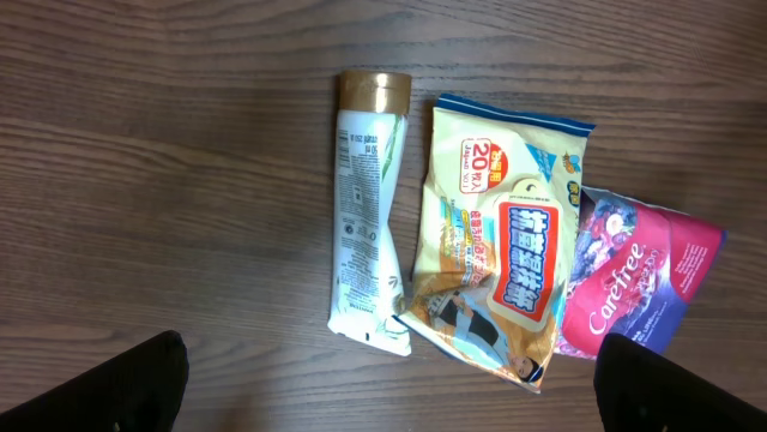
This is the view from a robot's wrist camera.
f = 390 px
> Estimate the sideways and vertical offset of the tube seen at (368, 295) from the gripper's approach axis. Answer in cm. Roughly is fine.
Left by 1cm, down by 11cm
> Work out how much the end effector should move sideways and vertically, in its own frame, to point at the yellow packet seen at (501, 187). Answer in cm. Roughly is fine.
Right by 8cm, down by 3cm
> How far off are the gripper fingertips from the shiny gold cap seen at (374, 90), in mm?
188mm
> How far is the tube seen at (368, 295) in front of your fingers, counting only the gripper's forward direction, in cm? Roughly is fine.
16cm
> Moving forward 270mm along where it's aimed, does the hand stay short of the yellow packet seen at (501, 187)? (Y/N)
N
